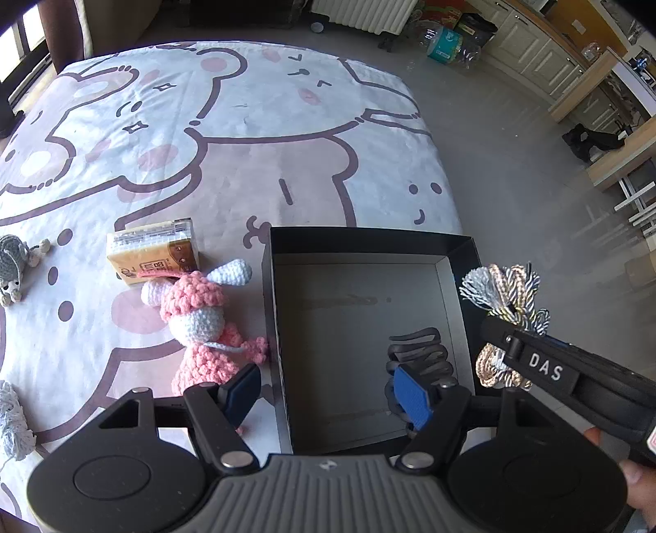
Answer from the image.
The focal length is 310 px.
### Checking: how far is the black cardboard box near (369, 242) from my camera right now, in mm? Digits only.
267

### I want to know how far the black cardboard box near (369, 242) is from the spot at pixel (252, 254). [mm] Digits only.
109

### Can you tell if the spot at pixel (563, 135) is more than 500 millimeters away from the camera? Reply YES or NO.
YES

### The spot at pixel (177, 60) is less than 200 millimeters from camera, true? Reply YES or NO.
NO

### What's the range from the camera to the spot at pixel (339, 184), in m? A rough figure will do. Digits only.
0.34

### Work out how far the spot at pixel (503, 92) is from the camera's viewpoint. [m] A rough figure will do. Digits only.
1.09

